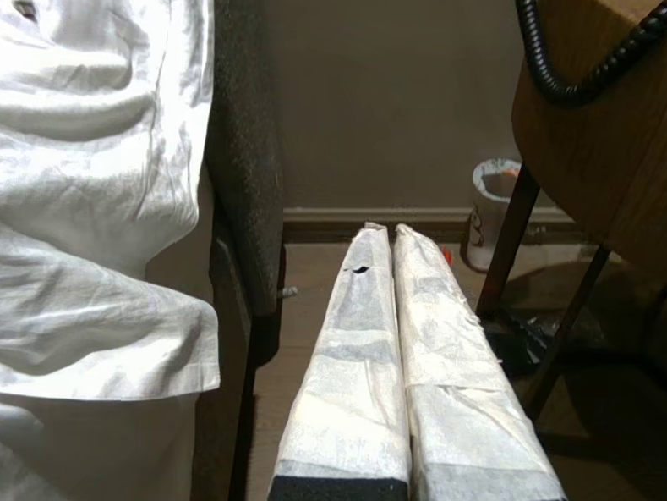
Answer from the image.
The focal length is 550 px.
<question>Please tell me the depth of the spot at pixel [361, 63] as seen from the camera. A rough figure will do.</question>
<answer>Roughly 0.76 metres</answer>
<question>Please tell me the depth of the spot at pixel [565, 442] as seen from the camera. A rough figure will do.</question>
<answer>Roughly 0.75 metres</answer>
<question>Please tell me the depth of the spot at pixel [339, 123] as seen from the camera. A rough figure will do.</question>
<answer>Roughly 0.84 metres</answer>
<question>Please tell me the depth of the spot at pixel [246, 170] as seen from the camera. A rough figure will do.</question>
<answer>Roughly 0.59 metres</answer>
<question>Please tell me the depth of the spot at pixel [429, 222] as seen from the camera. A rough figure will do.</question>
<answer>Roughly 1.00 metres</answer>
